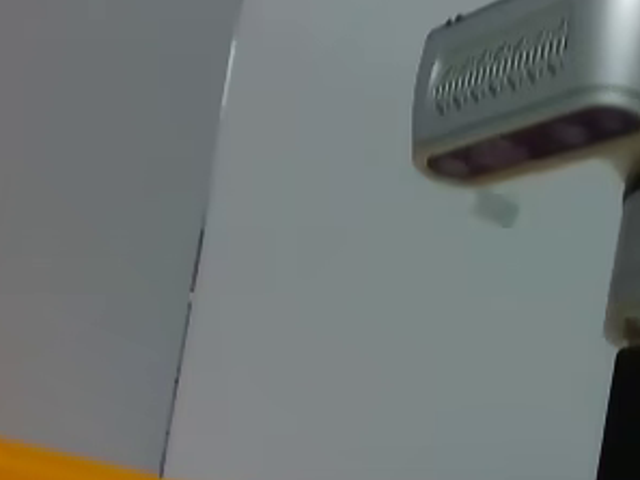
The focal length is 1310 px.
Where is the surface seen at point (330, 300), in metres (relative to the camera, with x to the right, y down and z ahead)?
(0.007, 0.042, 0.913)

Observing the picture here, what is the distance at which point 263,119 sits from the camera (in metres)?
0.920

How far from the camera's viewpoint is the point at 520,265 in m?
0.893

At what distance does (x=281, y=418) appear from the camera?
0.917 m

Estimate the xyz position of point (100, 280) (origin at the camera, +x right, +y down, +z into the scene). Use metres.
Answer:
(-0.132, 0.025, 0.806)

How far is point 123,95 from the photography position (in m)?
0.796

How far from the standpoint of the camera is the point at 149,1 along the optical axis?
0.809 metres

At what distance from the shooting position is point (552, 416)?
2.918 feet

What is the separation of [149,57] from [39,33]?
0.118 m

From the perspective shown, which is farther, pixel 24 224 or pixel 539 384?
pixel 539 384

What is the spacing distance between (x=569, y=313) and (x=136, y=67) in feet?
1.085

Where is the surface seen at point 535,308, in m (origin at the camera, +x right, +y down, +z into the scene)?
(0.148, 0.047, 0.892)

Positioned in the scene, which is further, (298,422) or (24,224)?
(298,422)

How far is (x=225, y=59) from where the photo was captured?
0.915 m

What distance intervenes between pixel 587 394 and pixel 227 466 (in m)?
0.255

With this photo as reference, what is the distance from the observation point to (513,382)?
893 millimetres

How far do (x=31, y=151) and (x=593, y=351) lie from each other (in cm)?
39.9

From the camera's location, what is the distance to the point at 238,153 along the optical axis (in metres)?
0.923

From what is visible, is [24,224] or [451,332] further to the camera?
[451,332]

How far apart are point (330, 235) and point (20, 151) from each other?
26.6 centimetres

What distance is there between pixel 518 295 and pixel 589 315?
5.0 cm
